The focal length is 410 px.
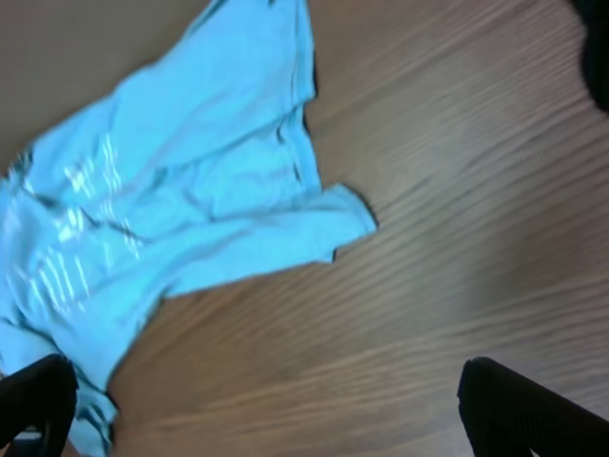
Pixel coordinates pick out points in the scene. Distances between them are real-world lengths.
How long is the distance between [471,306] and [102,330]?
43.3cm

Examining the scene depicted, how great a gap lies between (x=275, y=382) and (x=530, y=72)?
362mm

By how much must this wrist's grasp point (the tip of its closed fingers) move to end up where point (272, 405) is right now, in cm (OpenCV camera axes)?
(-2.6, 15.4, 34.3)

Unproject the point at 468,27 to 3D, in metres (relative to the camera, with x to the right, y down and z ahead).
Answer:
(0.131, -0.161, 0.340)

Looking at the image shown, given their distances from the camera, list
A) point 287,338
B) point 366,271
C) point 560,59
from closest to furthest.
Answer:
point 560,59 < point 366,271 < point 287,338

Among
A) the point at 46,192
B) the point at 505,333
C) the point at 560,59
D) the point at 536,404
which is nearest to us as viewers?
the point at 536,404

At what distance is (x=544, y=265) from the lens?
335 mm

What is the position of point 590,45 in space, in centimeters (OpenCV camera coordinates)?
(20.0, -12.9, 30.6)

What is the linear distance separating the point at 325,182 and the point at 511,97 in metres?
0.165

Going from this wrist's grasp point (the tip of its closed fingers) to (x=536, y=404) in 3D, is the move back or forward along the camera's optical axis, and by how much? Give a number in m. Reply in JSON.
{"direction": "back", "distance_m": 0.020}

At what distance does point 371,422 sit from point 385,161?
0.244 m

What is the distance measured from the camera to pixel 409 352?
37.8 centimetres

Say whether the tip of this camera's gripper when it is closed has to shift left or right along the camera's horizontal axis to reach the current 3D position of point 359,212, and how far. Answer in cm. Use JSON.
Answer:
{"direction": "right", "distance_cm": 5.7}

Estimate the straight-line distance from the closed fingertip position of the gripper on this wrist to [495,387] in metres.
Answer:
0.048

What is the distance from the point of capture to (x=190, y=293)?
0.467 m

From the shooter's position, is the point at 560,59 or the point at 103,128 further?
the point at 103,128

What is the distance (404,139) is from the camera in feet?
1.201

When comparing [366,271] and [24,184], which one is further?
[24,184]

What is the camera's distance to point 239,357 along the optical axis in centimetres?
44.8

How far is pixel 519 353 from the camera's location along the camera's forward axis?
0.346m

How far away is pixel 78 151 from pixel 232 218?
9.17 inches

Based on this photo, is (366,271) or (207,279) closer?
(366,271)

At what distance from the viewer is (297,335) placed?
42.0 centimetres

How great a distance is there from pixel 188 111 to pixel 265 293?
0.711ft

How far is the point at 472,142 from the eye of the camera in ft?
1.136

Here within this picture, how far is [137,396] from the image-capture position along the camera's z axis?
0.511 metres

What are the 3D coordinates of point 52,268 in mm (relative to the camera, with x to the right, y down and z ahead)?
(-343, 55, 528)
